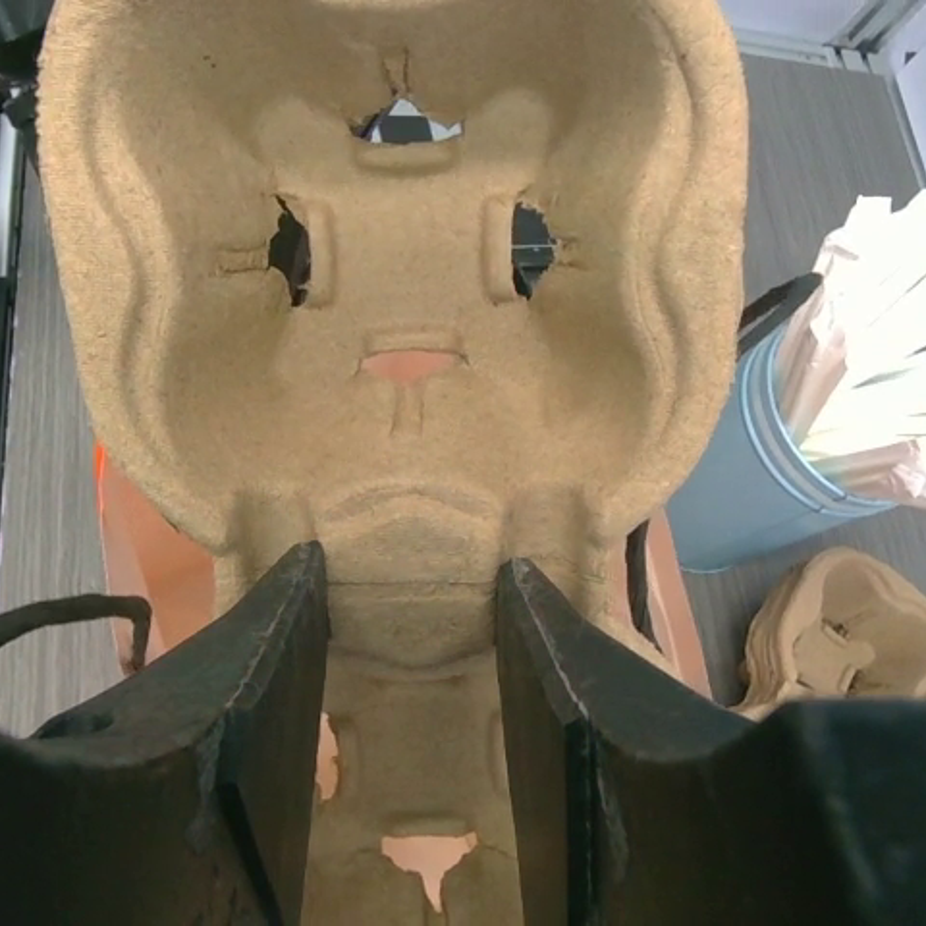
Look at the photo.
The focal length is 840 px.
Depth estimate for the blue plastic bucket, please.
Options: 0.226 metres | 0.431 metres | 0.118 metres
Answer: 0.431 metres
